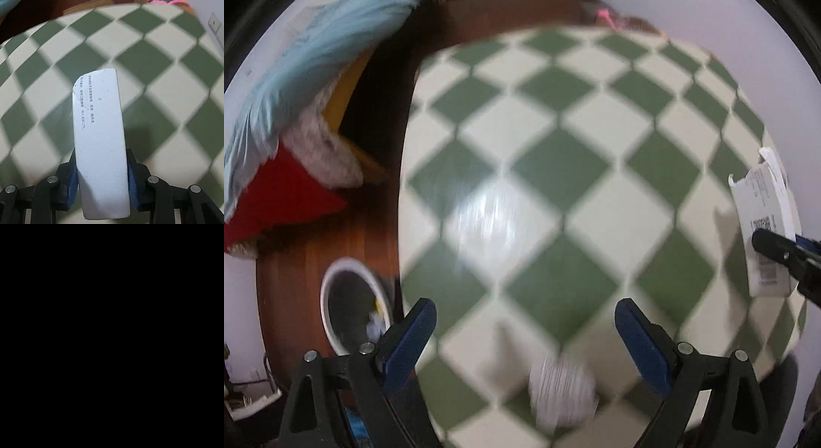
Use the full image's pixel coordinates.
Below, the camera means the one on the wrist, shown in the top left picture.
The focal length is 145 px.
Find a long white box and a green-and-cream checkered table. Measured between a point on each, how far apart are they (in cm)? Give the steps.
Long white box: at (100, 134), depth ≈ 9.8 cm
Green-and-cream checkered table: at (185, 87), depth ≈ 19.1 cm
Difference across the image ≈ 13.9 cm
Depth difference = 19.1 − 9.8 = 9.3 cm
Total distance = √(difference across the image² + depth difference²) = √(13.9² + 9.3²) = 16.7 cm
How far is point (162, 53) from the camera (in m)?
0.212
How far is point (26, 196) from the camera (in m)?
0.065
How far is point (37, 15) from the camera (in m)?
1.026
